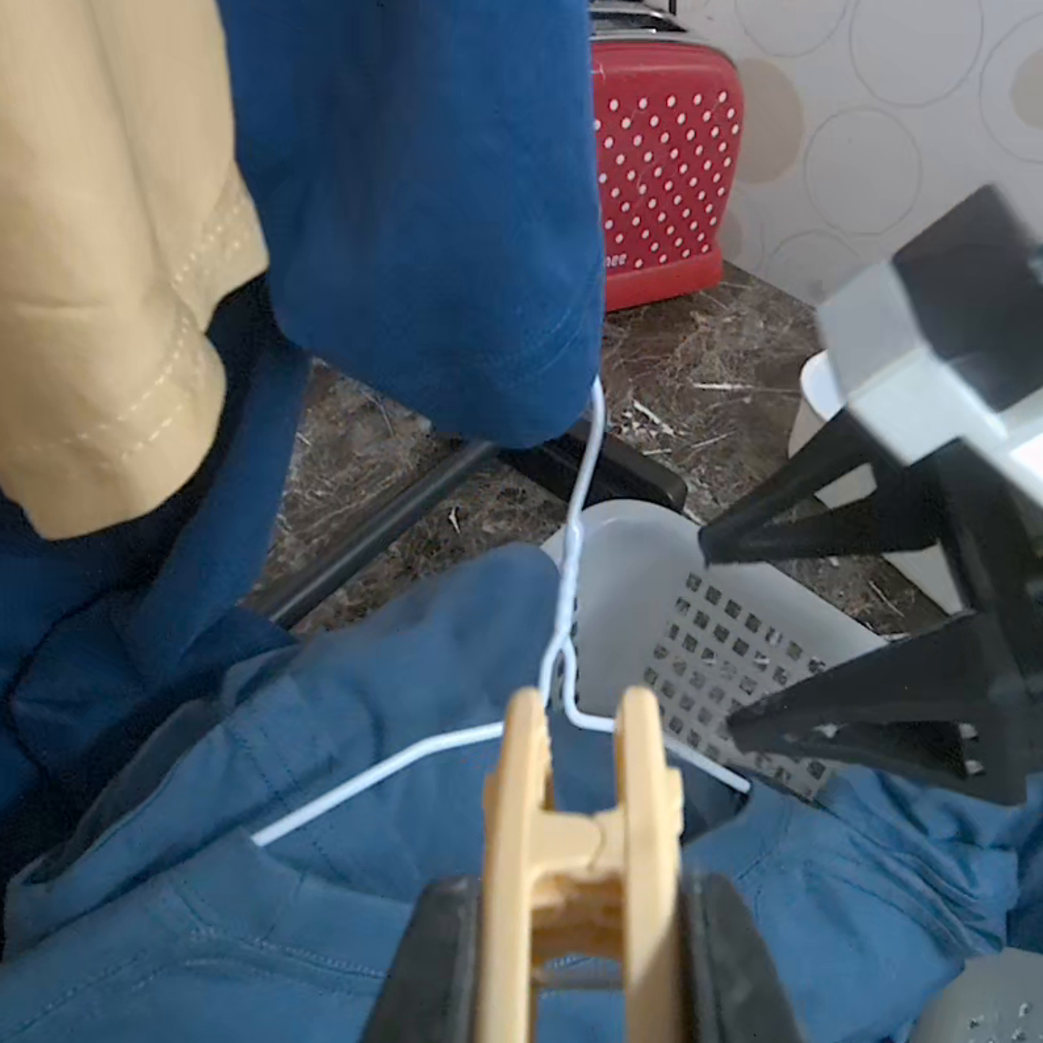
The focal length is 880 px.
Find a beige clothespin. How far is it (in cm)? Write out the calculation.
Location: (581, 878)
Endpoints: (478, 948), (679, 948)
Size in the image = 679 - 478 = 201 px
Actual size ~ 1.9 cm
Distance = focal length * actual size / size in the image = 880 * 1.9 / 201 = 8.3 cm
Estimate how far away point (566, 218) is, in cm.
16.1
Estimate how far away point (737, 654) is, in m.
0.400
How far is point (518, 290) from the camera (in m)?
0.163
